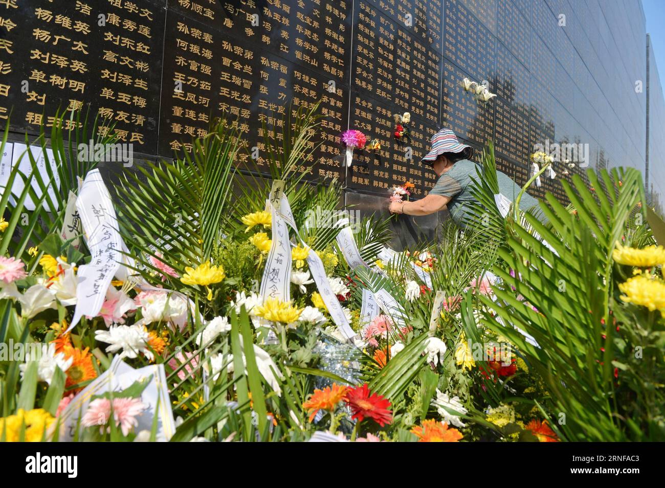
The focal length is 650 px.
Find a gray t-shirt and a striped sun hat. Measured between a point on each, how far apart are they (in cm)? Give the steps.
Gray t-shirt: pixel (464, 194), depth: about 374.3 cm
Striped sun hat: pixel (445, 144), depth: about 394.7 cm
Difference across the image: about 32.3 cm
Depth difference = 394.7 - 374.3 = 20.4 cm
Total distance = sqrt(difference across the image^2 + depth difference^2) = sqrt(32.3^2 + 20.4^2) = 38.2 cm
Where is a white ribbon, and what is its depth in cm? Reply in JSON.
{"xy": [97, 246], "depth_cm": 169.0}
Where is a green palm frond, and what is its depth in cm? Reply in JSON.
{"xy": [569, 299], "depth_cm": 149.6}
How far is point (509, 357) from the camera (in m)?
1.723
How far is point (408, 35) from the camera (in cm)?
535.5
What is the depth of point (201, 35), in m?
3.434
